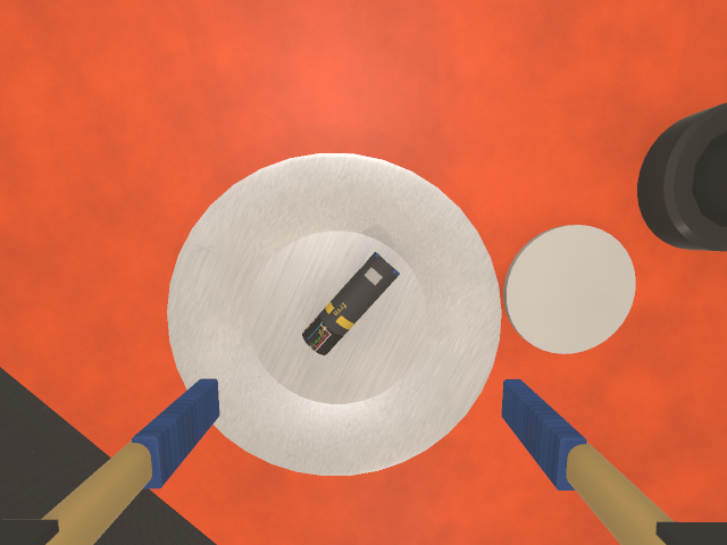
What's the vertical misalignment between the gripper heading and the plate located at x=291, y=275, seen in the wrist cam? [mm] A rough figure will do.
Answer:
up 35
Should the end effector go left or right so it's aligned with the spot at x=464, y=504?
Answer:
right
Which way should the end effector shift to line up with the plate located at x=291, y=275, left or right?
Answer:
left
How far off is the coaster located at x=569, y=288 from the hand's fingertips? [mm] A rough figure will do. Digits only.
Answer:
171
What's the sideways correction so the jaws line up with the battery located at x=350, y=304? [mm] A rough figure will do.
Answer:
left 7
Current distance from fingertips to the spot at x=72, y=268? [mm] A rough figure will do. Digits only.
Answer:
213
